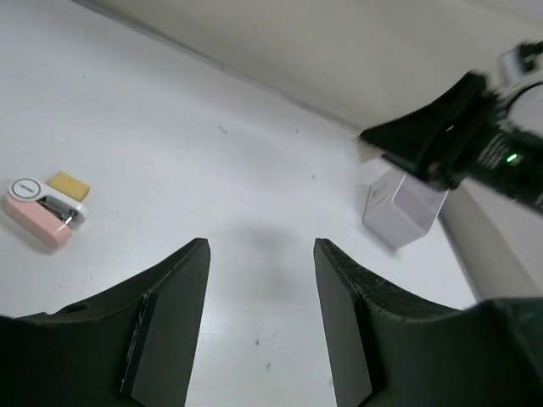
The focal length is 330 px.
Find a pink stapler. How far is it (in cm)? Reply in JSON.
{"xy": [42, 209], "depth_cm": 29.2}
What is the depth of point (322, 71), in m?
0.713
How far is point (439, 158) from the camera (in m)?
0.321
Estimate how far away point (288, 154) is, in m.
0.599
